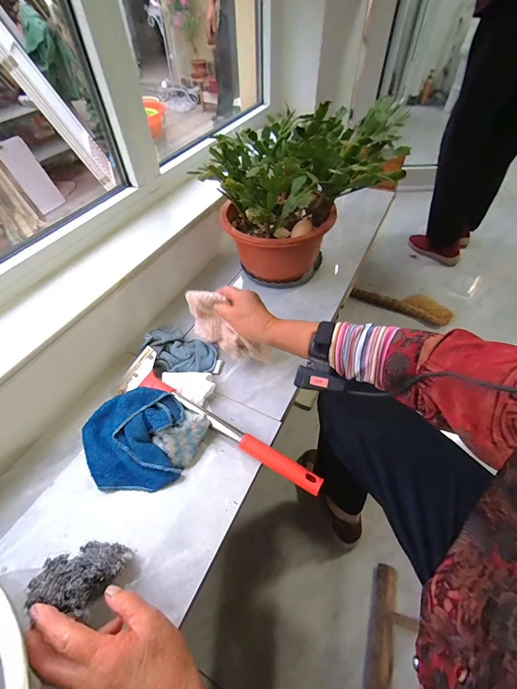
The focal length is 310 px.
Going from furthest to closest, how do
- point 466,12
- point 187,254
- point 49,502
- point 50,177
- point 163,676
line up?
point 50,177 → point 466,12 → point 187,254 → point 49,502 → point 163,676

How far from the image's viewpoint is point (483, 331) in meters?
1.134

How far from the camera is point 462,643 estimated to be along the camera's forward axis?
0.822ft

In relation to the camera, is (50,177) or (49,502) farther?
(50,177)

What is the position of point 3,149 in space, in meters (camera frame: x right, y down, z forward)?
(-1.515, -1.157, 1.869)

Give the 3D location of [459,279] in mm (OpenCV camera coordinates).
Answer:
(836, -269, 1311)

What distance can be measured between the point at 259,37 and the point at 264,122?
0.498 meters

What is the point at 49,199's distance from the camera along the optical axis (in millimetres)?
2199

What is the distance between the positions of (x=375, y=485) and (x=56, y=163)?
268.5 centimetres

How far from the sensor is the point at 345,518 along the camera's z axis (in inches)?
28.98

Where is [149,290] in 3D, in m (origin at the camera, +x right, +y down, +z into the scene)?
(-0.215, -0.106, 0.619)

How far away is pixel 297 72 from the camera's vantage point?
3.140ft

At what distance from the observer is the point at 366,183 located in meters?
0.469

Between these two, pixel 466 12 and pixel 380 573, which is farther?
pixel 466 12

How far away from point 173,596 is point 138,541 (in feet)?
0.252

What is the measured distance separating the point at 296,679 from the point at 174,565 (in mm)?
521

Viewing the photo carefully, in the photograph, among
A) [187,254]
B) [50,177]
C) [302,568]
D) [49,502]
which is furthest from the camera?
[50,177]

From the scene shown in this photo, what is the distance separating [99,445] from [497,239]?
1693mm

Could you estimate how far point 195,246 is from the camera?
2.211 ft

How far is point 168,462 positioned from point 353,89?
215.7 centimetres

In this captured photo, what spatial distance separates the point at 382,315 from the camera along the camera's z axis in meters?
1.217

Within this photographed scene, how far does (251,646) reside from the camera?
0.671m

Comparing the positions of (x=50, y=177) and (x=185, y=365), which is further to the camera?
(x=50, y=177)
